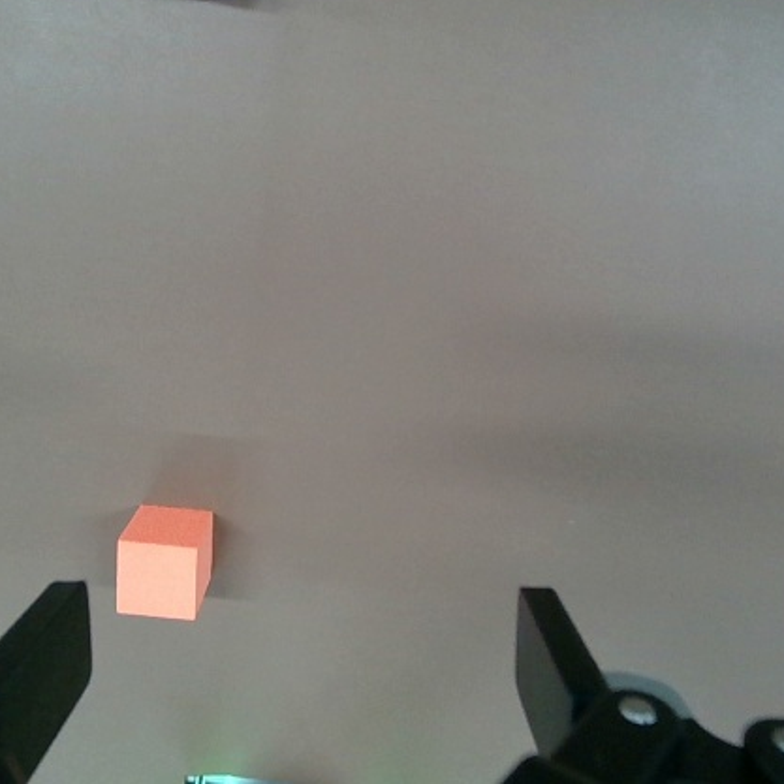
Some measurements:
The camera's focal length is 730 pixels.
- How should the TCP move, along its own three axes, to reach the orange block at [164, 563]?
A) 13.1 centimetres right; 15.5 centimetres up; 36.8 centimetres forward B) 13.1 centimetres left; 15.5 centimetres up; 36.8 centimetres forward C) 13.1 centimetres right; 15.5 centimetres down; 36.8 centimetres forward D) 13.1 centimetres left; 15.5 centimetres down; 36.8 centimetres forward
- D
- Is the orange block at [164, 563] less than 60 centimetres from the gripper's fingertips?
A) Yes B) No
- A
